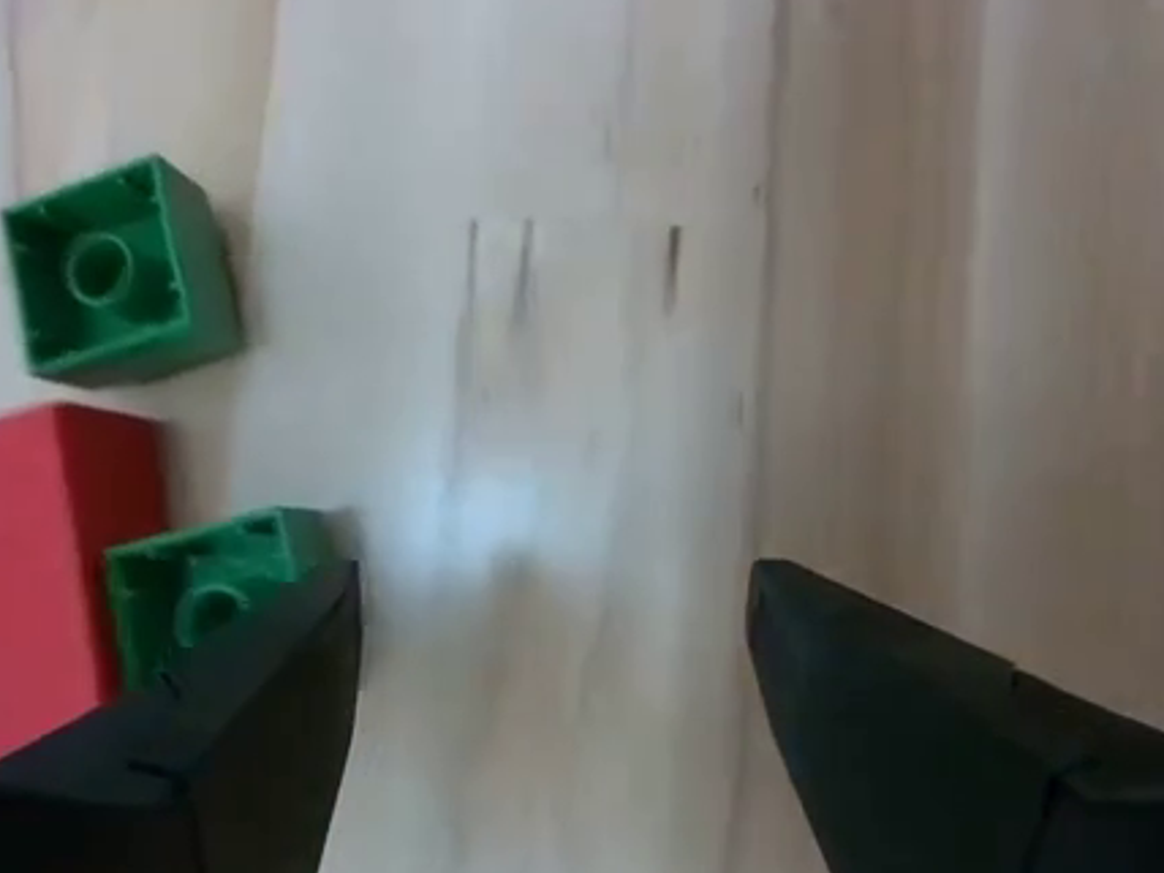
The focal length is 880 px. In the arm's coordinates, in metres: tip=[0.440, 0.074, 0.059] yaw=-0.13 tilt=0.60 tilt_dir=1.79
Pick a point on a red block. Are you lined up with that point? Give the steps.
Red block: pixel (36, 480)
Going straight down, the gripper lands at: (604, 612)
Gap right in the picture ~ -0.087 m
Gap up in the picture ~ 0.021 m
Picture right, in the arm's axes = (cos(yaw), sin(yaw)) = (cos(-0.13), sin(-0.13)) = (0.992, -0.130)
Picture up, in the arm's axes = (-sin(yaw), cos(yaw)) = (0.130, 0.992)
Move = gap right * picture right + gap up * picture up = -0.087 * (0.992, -0.130) + 0.021 * (0.130, 0.992) = (-0.084, 0.032) m
Target = tip + move = (0.440, 0.074) + (-0.084, 0.032) = (0.356, 0.106) m
Length of the move = sqrt((-0.084)**2 + 0.032**2) = 0.090 m
Lined up (within 0.02 m)? 0.090 >= 0.02, so no
